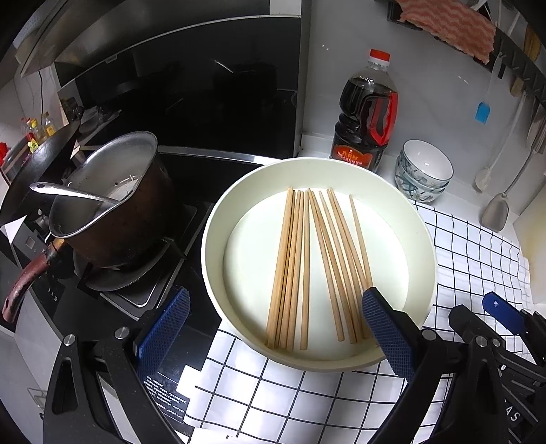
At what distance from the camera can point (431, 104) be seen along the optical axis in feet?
0.969

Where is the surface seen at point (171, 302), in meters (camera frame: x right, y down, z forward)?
(-0.046, 0.036, 0.085)

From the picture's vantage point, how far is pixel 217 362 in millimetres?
206

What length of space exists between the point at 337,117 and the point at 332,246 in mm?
283

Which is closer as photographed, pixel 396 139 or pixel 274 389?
pixel 274 389

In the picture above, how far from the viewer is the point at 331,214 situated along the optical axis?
0.327 m

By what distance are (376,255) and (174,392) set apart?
1.093 feet

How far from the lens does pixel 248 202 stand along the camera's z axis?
32.1cm

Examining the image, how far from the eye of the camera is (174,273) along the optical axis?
0.949ft

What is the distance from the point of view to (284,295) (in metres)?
0.249

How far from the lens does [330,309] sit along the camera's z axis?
0.239 m

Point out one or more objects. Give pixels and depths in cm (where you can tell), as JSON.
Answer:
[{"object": "ladle", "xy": [71, 192]}, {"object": "round white tray", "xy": [209, 260], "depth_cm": 23.3}]

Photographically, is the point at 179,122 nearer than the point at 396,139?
No

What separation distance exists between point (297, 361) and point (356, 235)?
7.93 inches

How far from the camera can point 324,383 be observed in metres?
0.201

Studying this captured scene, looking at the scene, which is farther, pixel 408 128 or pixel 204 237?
pixel 408 128

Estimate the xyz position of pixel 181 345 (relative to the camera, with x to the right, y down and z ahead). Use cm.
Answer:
(-11.7, 15.5, 22.5)

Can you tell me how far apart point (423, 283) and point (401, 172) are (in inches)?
8.91
